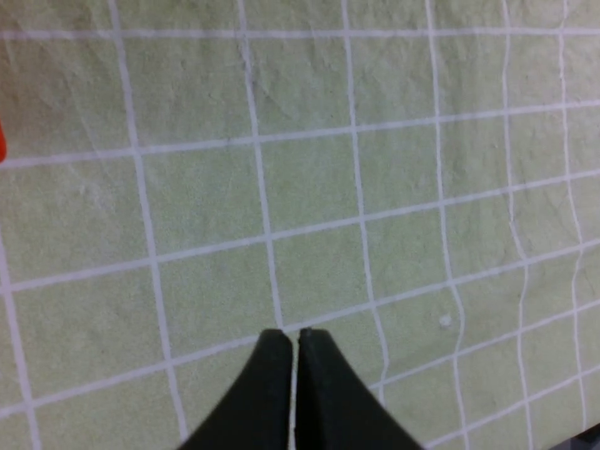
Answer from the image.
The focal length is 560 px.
Compared with the point at (32, 319), is the point at (350, 62) farther from the camera?
yes

distance camera the point at (283, 373)
In cm, please. Digits only.
9.5

Find the depth of the point at (599, 127). In cm, please. Digits only.
33.5

Depth estimate for the point at (420, 425), please. In cm, please. Digits only.
27.5

Judging by depth only, is the point at (62, 417) nearer to the viewer than the point at (536, 172)?
yes

For the log: distance between the point at (536, 172) and the point at (32, 319) in cm? Digits only.
25.5

Quick check: how far is the point at (599, 127) from the point at (420, 425) in cm? Digits only.
20.2

